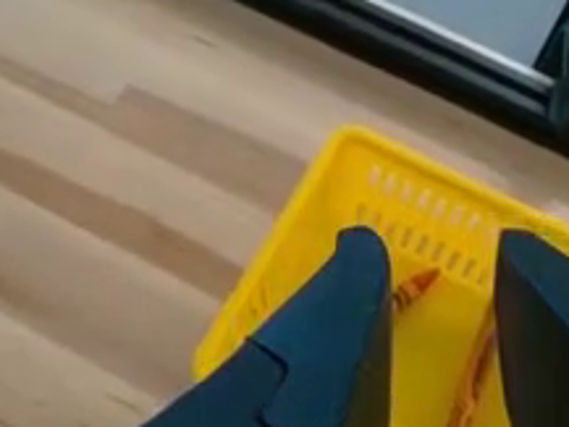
nearer to lens (point (x=121, y=399) / point (x=551, y=389))	Point (x=551, y=389)
distance camera to point (x=483, y=77)	396mm
point (x=402, y=82)-point (x=150, y=381) closer to camera	Point (x=150, y=381)
camera-to-point (x=544, y=187) distance	384mm
sensor-to-point (x=3, y=365) distance	326mm
measured distance point (x=3, y=365) to point (x=150, y=381)	52mm
